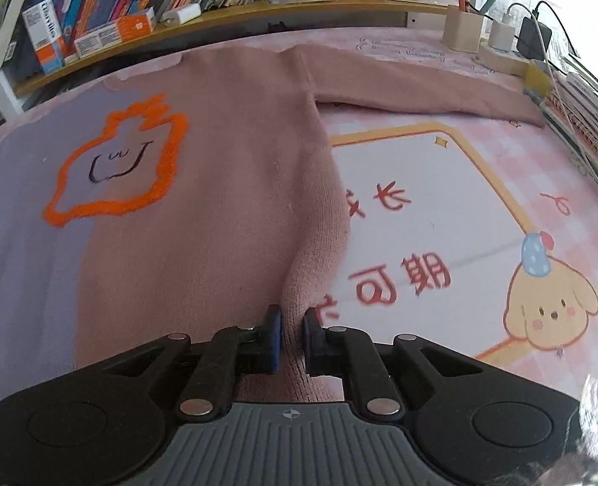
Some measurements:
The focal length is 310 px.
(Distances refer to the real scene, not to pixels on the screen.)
| line length point (346, 476) to point (401, 54) | 0.470 m. |
| depth reading for point (489, 8) | 0.321 m. |
| point (25, 191) depth estimate | 0.241 m. |
| point (326, 350) distance from lens | 0.092 m. |
| farther of point (401, 54) and point (518, 279) | Point (401, 54). |
